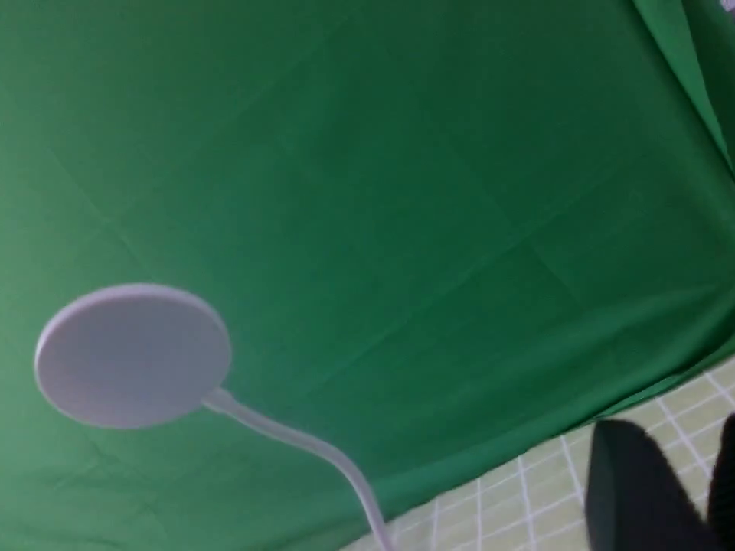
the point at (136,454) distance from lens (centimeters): 73.6
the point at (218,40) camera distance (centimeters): 60.8
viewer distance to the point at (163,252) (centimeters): 66.2
